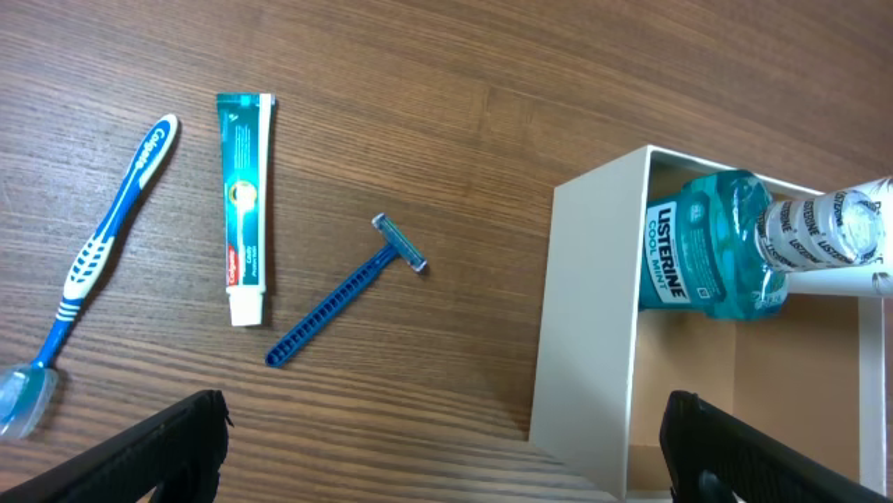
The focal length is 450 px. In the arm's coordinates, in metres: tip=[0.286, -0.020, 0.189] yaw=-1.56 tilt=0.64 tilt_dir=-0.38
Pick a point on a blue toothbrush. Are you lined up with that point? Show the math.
Blue toothbrush: at (25, 379)
Going straight down, the gripper lands at: (358, 345)
Offset right in the image ≈ -0.168 m
Offset up in the image ≈ -0.014 m
Image right, in the arm's axes = (cos(yaw), sin(yaw)) = (cos(-1.56), sin(-1.56)) = (0.011, -1.000)
Image up, in the arm's axes = (-sin(yaw), cos(yaw)) = (1.000, 0.011)
Move = offset right × image right + offset up × image up = -0.168 × (0.011, -1.000) + (-0.014) × (1.000, 0.011) = (-0.016, 0.168) m
Target = tip + move = (0.286, -0.020) + (-0.016, 0.168) = (0.270, 0.148) m
Distance to move = √((-0.016)² + 0.168²) = 0.169 m
Lined up (within 0.02 m)? 0.169 ≥ 0.02, so no
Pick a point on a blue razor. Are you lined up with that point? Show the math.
Blue razor: at (398, 246)
Going straight down, the gripper lands at: (358, 345)
Offset right in the image ≈ 0.022 m
Offset up in the image ≈ 0.063 m
Image right, in the arm's axes = (cos(yaw), sin(yaw)) = (cos(-1.56), sin(-1.56)) = (0.011, -1.000)
Image up, in the arm's axes = (-sin(yaw), cos(yaw)) = (1.000, 0.011)
Move = offset right × image right + offset up × image up = 0.022 × (0.011, -1.000) + 0.063 × (1.000, 0.011) = (0.063, -0.021) m
Target = tip + move = (0.286, -0.020) + (0.063, -0.021) = (0.349, -0.041) m
Distance to move = √(0.063² + (-0.021)²) = 0.066 m
Lined up (within 0.02 m)? 0.066 ≥ 0.02, so no
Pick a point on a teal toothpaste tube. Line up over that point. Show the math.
Teal toothpaste tube: at (243, 106)
Going straight down, the gripper lands at: (358, 345)
Offset right in the image ≈ -0.076 m
Offset up in the image ≈ 0.146 m
Image right, in the arm's axes = (cos(yaw), sin(yaw)) = (cos(-1.56), sin(-1.56)) = (0.011, -1.000)
Image up, in the arm's axes = (-sin(yaw), cos(yaw)) = (1.000, 0.011)
Move = offset right × image right + offset up × image up = -0.076 × (0.011, -1.000) + 0.146 × (1.000, 0.011) = (0.145, 0.078) m
Target = tip + move = (0.286, -0.020) + (0.145, 0.078) = (0.431, 0.058) m
Distance to move = √(0.145² + 0.078²) = 0.165 m
Lined up before moving (within 0.02 m)? 0.165 ≥ 0.02, so no
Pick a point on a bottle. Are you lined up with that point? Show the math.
Bottle: at (727, 243)
Going straight down, the gripper lands at: (358, 345)
Offset right in the image ≈ 0.164 m
Offset up in the image ≈ 0.055 m
Image right, in the arm's axes = (cos(yaw), sin(yaw)) = (cos(-1.56), sin(-1.56)) = (0.011, -1.000)
Image up, in the arm's axes = (-sin(yaw), cos(yaw)) = (1.000, 0.011)
Move = offset right × image right + offset up × image up = 0.164 × (0.011, -1.000) + 0.055 × (1.000, 0.011) = (0.057, -0.163) m
Target = tip + move = (0.286, -0.020) + (0.057, -0.163) = (0.343, -0.183) m
Distance to move = √(0.057² + (-0.163)²) = 0.173 m
Lined up (within 0.02 m)? 0.173 ≥ 0.02, so no
